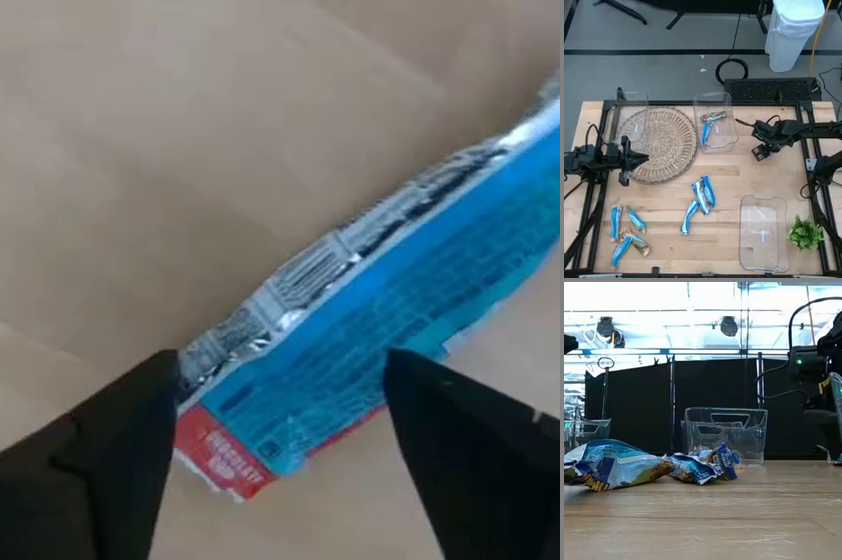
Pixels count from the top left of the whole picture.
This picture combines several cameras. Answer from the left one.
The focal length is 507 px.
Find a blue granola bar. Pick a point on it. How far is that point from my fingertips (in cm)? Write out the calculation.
Where the fingertips would meet: at (286, 370), depth ≈ 10.9 cm
Blue granola bar: at (467, 255), depth ≈ 10.3 cm
Ahead = object depth - fingertip depth = 10.3 - 10.9 = -0.6 cm
Right of the fingertips ≈ 3.6 cm
Down from the fingertips ≈ -2.4 cm
Straight-line distance = √(ahead² + right² + down²) = √((-0.6)² + 3.6² + (-2.4)²) = 4.4 cm
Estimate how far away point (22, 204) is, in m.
0.115
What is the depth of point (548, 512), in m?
0.060
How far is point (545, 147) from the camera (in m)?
0.097
